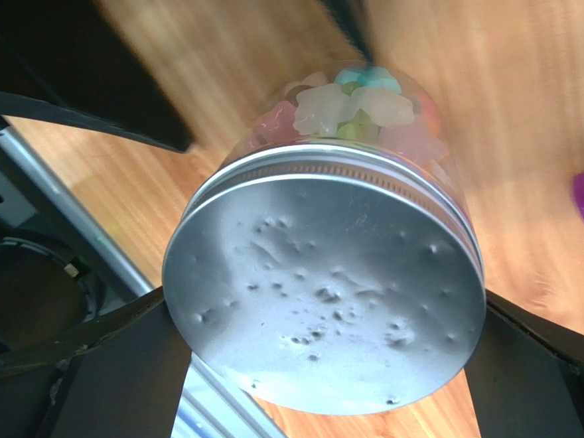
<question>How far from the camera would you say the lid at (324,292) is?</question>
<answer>That's 10.6cm.</answer>
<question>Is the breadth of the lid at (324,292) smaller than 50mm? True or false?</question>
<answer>false</answer>
